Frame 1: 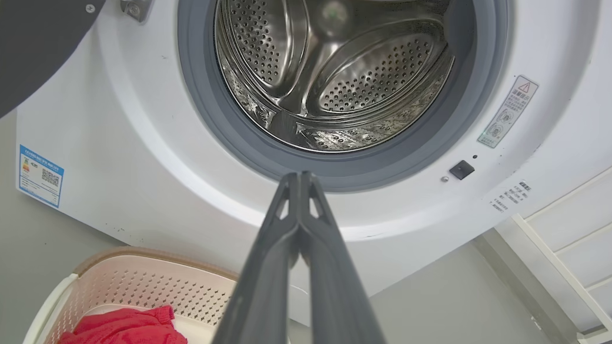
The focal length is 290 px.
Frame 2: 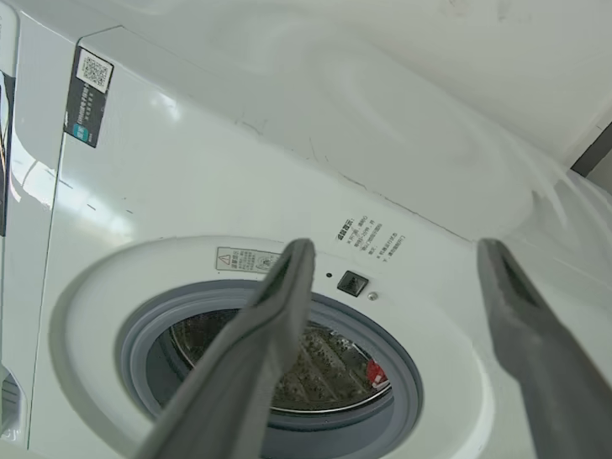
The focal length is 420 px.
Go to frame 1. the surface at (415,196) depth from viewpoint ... 40.7 cm
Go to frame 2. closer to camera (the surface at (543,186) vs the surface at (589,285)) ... The surface at (589,285)
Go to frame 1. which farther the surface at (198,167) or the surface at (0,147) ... The surface at (0,147)
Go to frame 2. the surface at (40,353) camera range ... 50.3 cm
